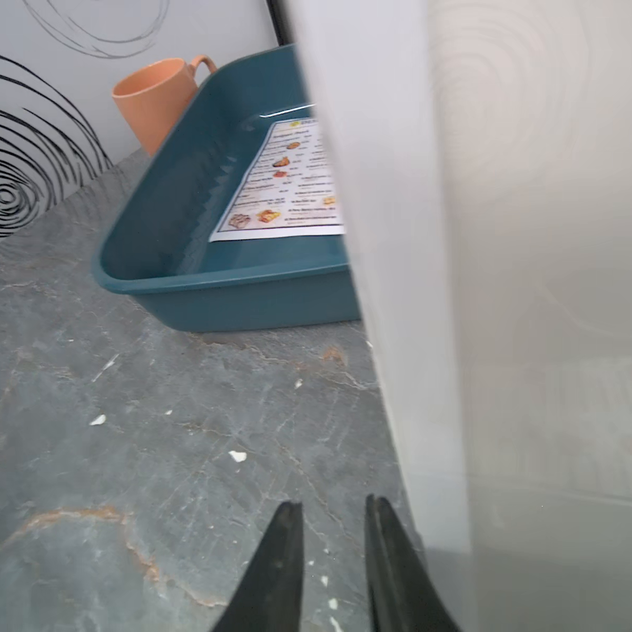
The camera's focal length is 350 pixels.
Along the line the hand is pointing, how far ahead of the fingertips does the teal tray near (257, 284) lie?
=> The teal tray near (257, 284): 12.6 cm.
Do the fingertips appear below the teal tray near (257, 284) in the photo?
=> Yes.
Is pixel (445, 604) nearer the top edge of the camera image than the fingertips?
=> No.
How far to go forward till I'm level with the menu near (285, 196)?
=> 30.1 cm ahead.
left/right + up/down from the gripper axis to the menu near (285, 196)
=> It's 5.0 cm to the left and 2.9 cm up in the gripper's frame.
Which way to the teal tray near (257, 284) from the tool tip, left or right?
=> Left, judging by the image.
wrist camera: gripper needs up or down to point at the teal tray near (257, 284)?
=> Up, in the camera frame.
